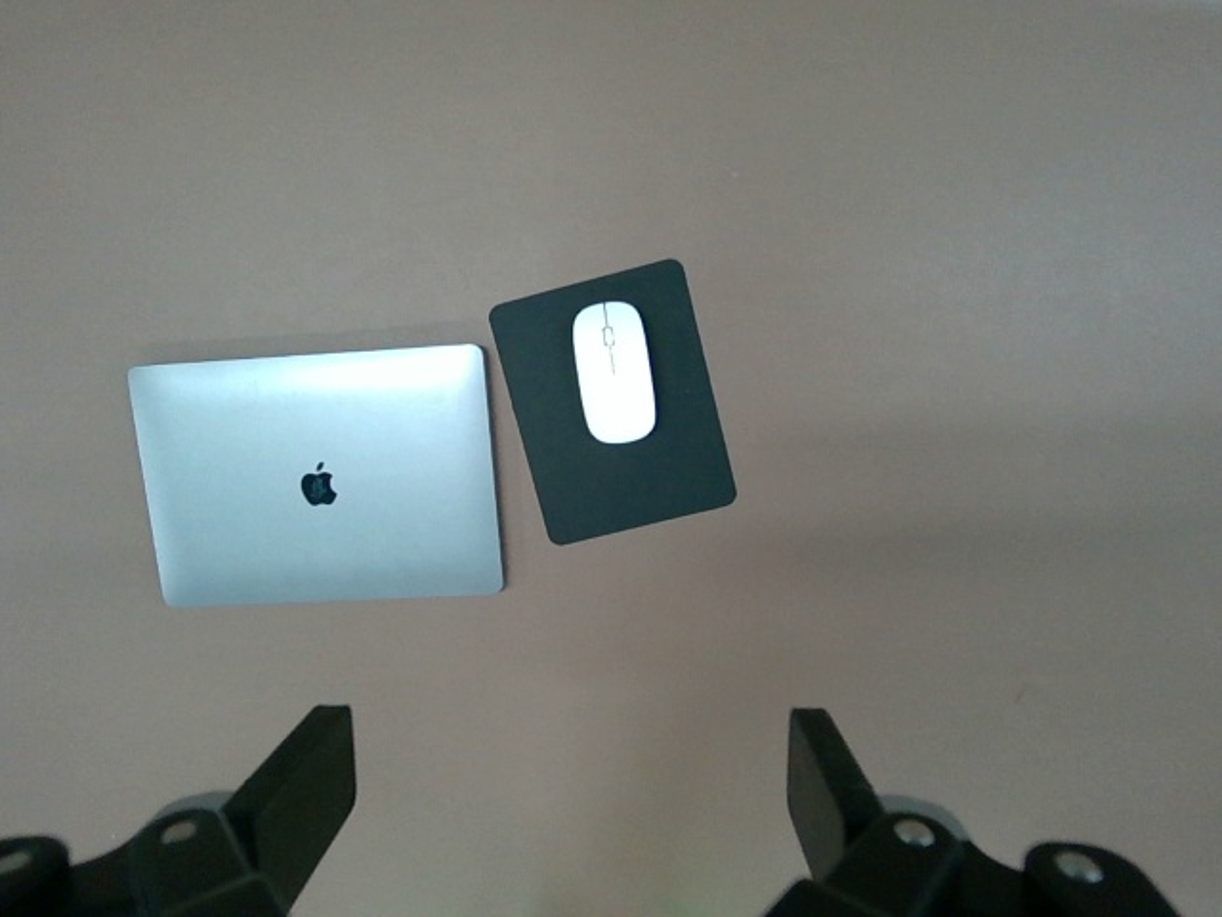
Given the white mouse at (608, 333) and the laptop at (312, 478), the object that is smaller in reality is the white mouse.
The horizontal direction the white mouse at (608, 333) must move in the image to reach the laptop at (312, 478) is left.
